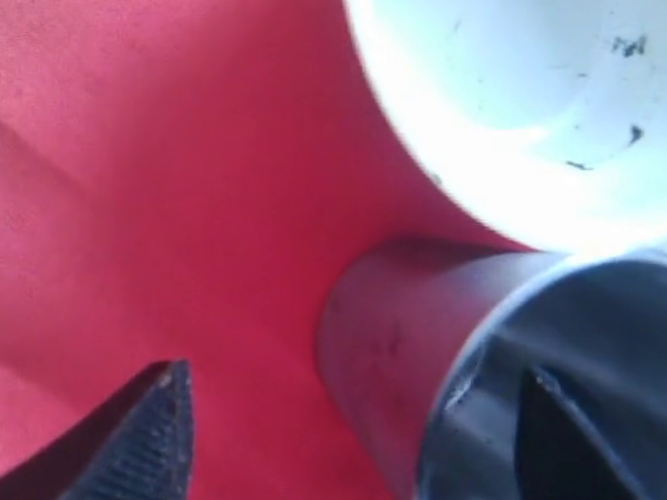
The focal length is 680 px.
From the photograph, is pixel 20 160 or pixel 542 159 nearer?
pixel 20 160

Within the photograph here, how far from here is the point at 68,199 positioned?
6.22 inches

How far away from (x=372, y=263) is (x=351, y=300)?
1.3cm

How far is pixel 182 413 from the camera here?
112 millimetres

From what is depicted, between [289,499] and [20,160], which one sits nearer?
[20,160]

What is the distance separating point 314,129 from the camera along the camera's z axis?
17.5cm

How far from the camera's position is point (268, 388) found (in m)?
0.182

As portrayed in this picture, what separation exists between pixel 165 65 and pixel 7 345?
0.240 feet

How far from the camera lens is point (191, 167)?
166 millimetres

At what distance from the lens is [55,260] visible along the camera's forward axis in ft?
0.522

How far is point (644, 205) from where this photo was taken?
0.532 feet

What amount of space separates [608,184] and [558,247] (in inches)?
1.63

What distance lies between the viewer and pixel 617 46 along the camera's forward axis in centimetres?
19.2

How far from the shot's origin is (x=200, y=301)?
0.172 meters

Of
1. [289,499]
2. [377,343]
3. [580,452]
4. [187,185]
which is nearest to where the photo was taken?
[580,452]

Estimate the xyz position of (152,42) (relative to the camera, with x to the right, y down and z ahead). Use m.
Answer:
(-0.042, -0.048, 0.159)

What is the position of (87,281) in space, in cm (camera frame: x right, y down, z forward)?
(-5.7, 0.7, 16.2)

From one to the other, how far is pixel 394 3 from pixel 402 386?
3.94 inches

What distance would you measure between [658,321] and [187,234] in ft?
0.354

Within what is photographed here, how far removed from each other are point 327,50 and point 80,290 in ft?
0.277

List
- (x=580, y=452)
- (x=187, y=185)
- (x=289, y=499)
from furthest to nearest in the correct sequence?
(x=289, y=499)
(x=187, y=185)
(x=580, y=452)

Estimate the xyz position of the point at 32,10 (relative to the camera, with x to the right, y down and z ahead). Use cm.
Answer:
(-6.5, -5.2, 15.0)

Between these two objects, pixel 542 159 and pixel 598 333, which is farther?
pixel 542 159
